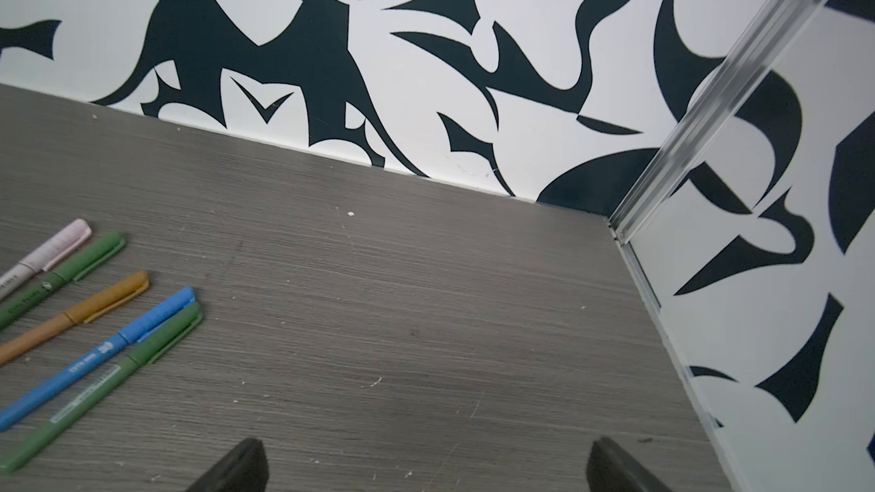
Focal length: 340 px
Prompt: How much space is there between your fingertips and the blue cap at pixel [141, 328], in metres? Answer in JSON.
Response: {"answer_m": 0.297}

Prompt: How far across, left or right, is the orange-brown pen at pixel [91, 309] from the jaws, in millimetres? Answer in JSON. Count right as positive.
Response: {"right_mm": -276}

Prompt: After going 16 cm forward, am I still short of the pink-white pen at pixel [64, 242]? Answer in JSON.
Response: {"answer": true}

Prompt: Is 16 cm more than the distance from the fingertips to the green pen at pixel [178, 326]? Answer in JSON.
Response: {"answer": false}

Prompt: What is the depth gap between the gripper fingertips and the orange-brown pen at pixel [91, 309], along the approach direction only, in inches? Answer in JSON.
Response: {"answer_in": 6.8}

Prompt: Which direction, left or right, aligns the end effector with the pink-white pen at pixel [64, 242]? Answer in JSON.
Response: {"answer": "left"}

